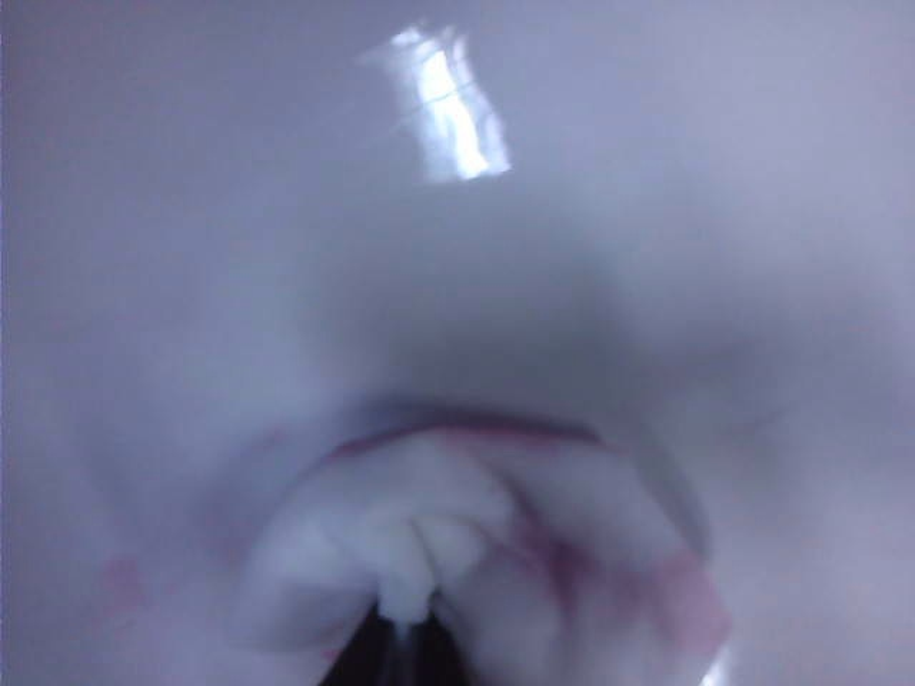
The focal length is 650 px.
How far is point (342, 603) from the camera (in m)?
0.10
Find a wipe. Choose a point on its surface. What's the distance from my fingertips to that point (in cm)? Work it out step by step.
Where the fingertips would meet: pixel (406, 604), depth ~ 9.5 cm
Wipe: pixel (529, 536), depth ~ 10.2 cm
Forward = object depth - fingertip depth = 10.2 - 9.5 = 0.7 cm
Right of the fingertips ~ 1.9 cm
Down from the fingertips ~ -0.8 cm
Straight-line distance = sqrt(forward**2 + right**2 + down**2) = sqrt(0.7**2 + 1.9**2 + (-0.8)**2) = 2.2 cm
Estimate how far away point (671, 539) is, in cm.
10.2
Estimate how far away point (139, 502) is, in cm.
10.7
